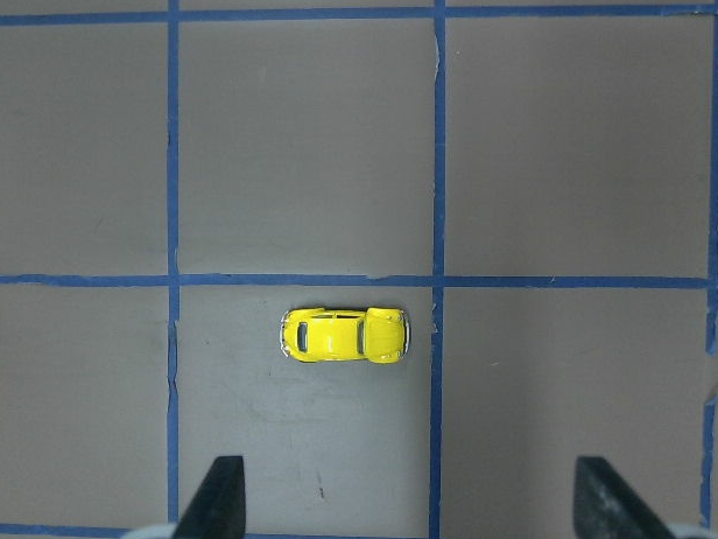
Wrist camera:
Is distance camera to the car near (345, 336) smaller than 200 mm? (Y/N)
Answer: N.
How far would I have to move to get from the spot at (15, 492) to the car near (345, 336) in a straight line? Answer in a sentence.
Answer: The direct distance between the spot at (15, 492) and the car near (345, 336) works out to 354 mm.
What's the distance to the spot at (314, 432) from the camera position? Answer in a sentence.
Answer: The depth of the spot at (314, 432) is 496 mm.
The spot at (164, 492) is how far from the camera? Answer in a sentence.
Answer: The z-distance from the camera to the spot at (164, 492) is 504 mm.
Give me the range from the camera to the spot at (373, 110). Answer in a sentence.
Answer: The z-distance from the camera to the spot at (373, 110) is 486 mm.
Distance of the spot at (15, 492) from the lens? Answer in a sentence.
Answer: The camera depth at the spot at (15, 492) is 511 mm.
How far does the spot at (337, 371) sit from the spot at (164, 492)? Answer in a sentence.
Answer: The distance of the spot at (164, 492) from the spot at (337, 371) is about 198 mm.
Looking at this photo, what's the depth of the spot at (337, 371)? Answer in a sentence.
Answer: The spot at (337, 371) lies at roughly 495 mm from the camera.
